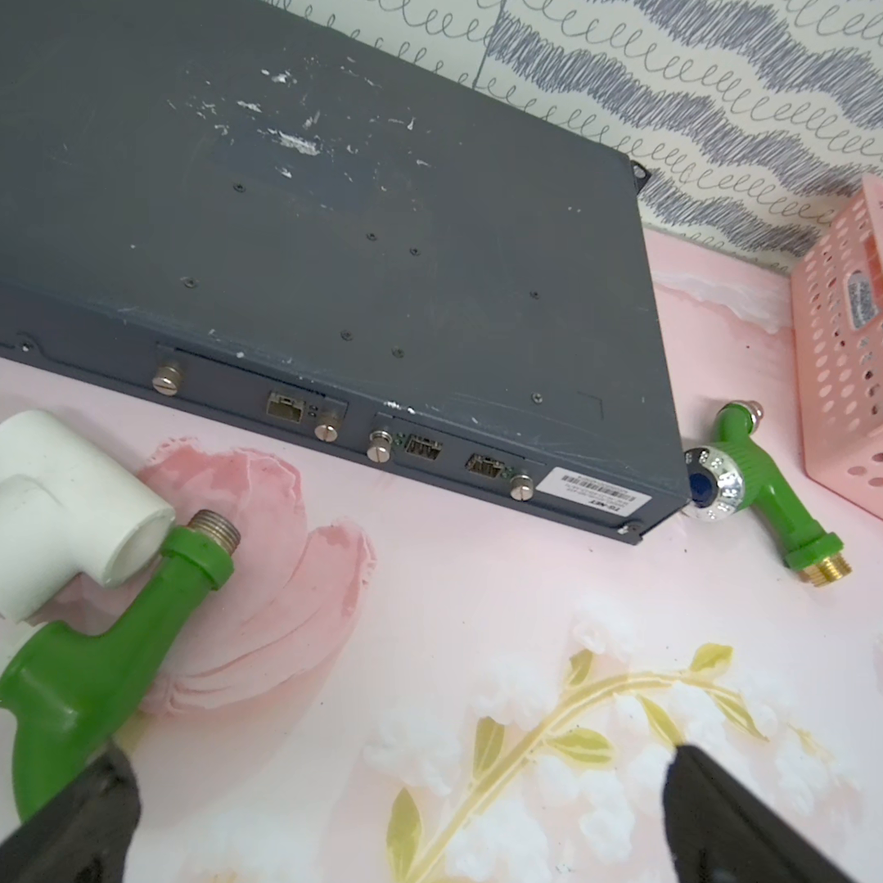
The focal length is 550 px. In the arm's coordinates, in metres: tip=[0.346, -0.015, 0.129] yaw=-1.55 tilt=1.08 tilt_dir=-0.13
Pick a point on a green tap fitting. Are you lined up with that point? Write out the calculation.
Green tap fitting: at (75, 682)
Going straight down, the gripper lands at: (308, 819)
Error right in the image: about -0.079 m
Error up in the image: about 0.033 m
Image right, in the arm's axes = (cos(yaw), sin(yaw)) = (cos(-1.55), sin(-1.55)) = (0.021, -1.000)
Image up, in the arm's axes = (-sin(yaw), cos(yaw)) = (1.000, 0.021)
Move = error right * image right + error up * image up = -0.079 * (0.021, -1.000) + 0.033 * (1.000, 0.021) = (0.031, 0.080) m
Target = tip + move = (0.346, -0.015) + (0.031, 0.080) = (0.377, 0.065) m
Length of the move = sqrt(0.031^2 + 0.080^2) = 0.086 m
Lined up (within 0.02 m)? 0.086 >= 0.02, so no
